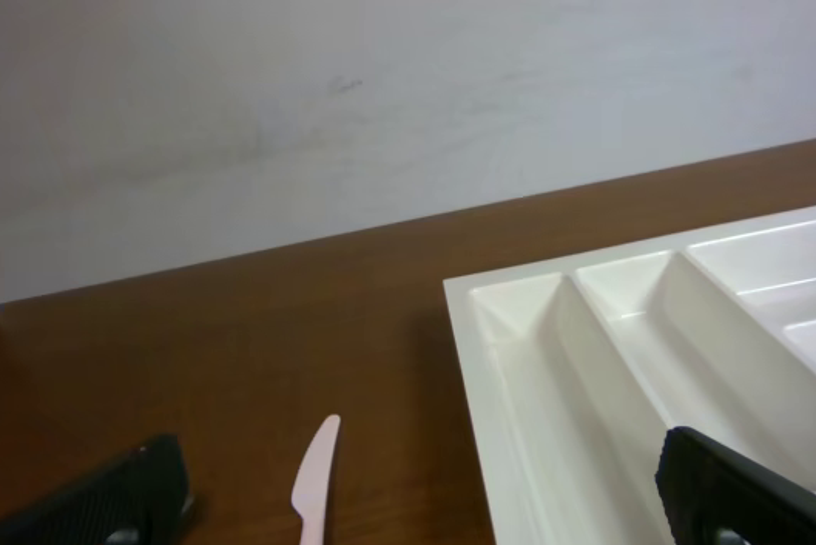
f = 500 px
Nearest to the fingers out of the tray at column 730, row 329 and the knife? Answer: knife
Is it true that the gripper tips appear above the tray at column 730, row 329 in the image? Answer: no
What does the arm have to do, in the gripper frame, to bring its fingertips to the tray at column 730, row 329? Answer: 19.2 cm right, 9.3 cm down, 19.6 cm forward
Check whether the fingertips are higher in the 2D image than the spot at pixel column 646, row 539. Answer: yes
